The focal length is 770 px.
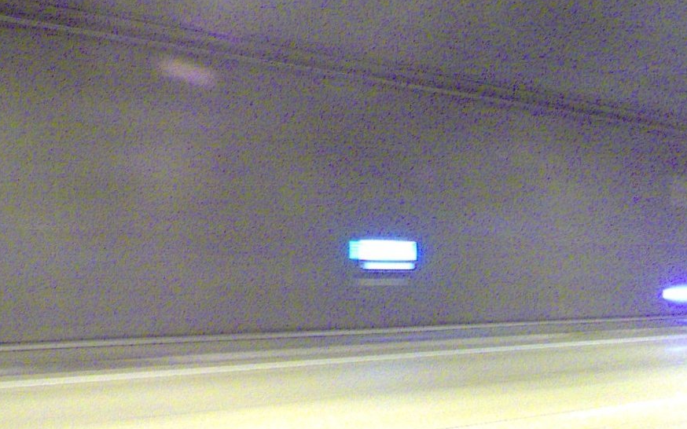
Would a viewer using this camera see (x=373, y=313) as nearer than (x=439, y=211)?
Yes

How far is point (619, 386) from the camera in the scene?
30.0ft

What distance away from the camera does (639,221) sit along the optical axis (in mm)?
18573

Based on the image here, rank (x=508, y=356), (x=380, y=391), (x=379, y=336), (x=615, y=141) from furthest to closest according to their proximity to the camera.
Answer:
(x=615, y=141), (x=379, y=336), (x=508, y=356), (x=380, y=391)

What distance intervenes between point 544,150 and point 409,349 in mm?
6644

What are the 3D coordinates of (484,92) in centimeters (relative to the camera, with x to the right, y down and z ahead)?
(258, -222, 1561)

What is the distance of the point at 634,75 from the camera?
1650 cm

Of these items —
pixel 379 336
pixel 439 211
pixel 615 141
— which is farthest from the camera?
pixel 615 141

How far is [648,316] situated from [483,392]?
411 inches

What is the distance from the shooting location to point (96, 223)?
1016 cm

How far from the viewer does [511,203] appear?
15855mm

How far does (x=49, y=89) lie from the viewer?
32.1 feet

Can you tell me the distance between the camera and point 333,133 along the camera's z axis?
13.0 m

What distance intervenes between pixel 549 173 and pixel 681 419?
9.63 metres

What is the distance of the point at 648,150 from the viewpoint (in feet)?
62.4

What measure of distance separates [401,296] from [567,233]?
475 cm

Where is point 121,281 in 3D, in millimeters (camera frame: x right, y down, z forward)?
(-3077, 894, 10368)

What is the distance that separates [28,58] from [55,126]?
2.96ft

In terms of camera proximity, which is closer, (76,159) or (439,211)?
(76,159)

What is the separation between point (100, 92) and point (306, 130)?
3.61m

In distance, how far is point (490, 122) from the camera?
15590 millimetres

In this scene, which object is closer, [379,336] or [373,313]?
[379,336]

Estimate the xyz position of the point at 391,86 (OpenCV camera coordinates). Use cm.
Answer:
(78, -213, 1392)
